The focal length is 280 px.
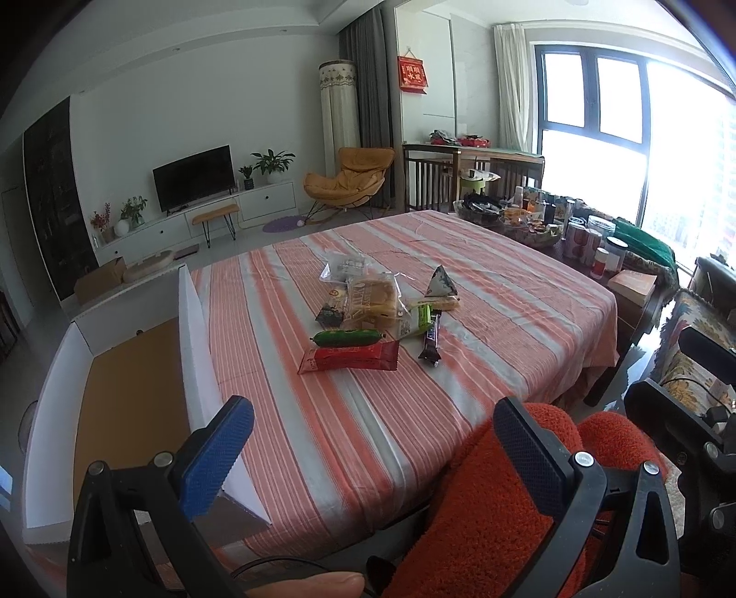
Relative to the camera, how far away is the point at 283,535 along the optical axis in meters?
0.198

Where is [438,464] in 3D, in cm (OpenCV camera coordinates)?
(7.0, 15.5, 26.3)

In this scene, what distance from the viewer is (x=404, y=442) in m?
0.273

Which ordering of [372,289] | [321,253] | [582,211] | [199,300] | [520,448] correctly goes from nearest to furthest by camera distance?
[520,448], [372,289], [199,300], [321,253], [582,211]

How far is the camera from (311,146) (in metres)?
2.676

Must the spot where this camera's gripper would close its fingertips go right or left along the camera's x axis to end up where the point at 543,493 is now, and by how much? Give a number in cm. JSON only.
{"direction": "right", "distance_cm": 5.1}

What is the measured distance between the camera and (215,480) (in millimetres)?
71

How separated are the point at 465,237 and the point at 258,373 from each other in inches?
24.84

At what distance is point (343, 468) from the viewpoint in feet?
0.829

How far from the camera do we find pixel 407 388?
1.097 ft

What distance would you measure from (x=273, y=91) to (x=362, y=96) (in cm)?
96.9

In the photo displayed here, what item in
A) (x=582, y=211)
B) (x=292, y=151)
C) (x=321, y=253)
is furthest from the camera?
(x=292, y=151)

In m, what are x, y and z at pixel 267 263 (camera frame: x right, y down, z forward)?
(-0.258, -0.131, 0.659)

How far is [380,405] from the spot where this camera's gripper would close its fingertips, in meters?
0.198

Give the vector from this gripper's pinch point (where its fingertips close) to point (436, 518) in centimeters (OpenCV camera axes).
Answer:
(5.8, 14.7, 7.2)

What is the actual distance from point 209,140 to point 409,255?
9.208 feet

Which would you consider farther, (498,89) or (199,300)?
(498,89)

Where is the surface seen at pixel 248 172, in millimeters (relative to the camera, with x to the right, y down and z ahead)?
(-1279, -1490, 2459)

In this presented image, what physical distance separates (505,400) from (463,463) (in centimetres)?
19.3

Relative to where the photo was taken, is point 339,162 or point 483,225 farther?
point 339,162

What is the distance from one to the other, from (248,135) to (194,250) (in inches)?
51.41

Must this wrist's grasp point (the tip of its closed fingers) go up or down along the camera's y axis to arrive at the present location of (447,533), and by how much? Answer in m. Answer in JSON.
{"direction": "down", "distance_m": 0.143}

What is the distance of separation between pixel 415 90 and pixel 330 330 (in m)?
2.675

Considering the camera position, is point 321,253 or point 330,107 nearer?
point 321,253

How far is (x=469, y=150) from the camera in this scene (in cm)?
186.5

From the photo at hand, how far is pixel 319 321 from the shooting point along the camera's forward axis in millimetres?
438

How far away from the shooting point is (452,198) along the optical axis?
2076 millimetres
